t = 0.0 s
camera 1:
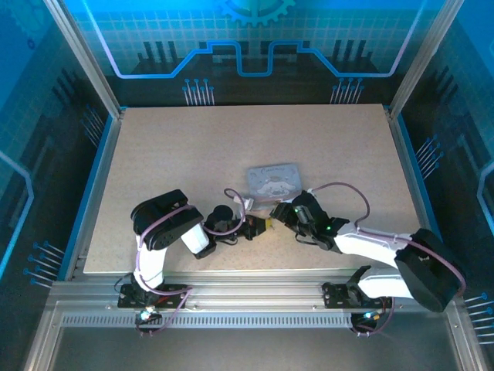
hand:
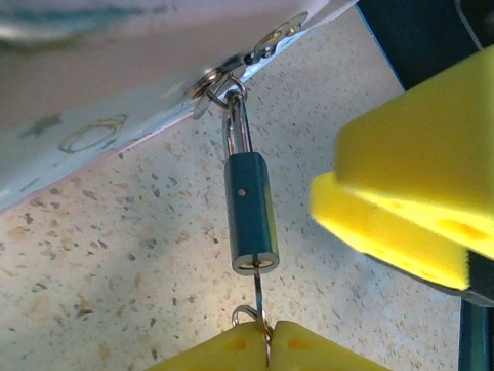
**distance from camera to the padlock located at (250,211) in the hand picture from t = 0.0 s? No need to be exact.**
~3 inches

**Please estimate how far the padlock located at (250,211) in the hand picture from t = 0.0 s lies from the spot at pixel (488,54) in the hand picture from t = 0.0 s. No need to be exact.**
~2 inches

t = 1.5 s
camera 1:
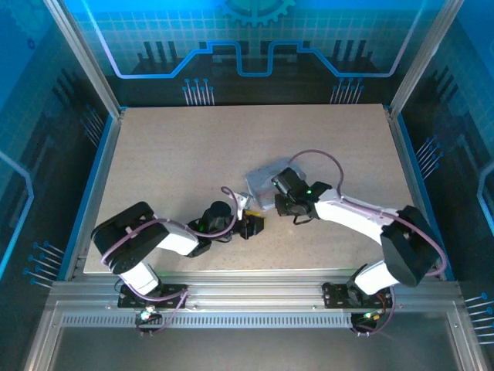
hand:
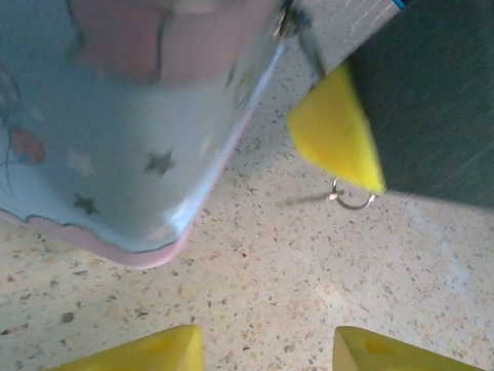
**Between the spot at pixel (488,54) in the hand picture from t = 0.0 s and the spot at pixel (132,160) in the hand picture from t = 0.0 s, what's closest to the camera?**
the spot at pixel (488,54) in the hand picture from t = 0.0 s

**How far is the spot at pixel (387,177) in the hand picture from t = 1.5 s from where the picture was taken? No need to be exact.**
~4 inches

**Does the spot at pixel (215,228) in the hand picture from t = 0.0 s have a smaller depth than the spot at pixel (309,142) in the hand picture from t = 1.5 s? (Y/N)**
N

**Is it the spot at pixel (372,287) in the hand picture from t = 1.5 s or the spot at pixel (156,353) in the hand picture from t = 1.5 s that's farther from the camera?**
the spot at pixel (372,287) in the hand picture from t = 1.5 s

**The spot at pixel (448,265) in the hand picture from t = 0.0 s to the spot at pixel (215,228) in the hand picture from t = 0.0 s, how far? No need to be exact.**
~3 inches

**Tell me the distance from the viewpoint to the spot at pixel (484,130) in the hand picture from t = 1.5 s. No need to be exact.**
~3 inches

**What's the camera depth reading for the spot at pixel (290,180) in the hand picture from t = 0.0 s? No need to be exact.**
~8 inches

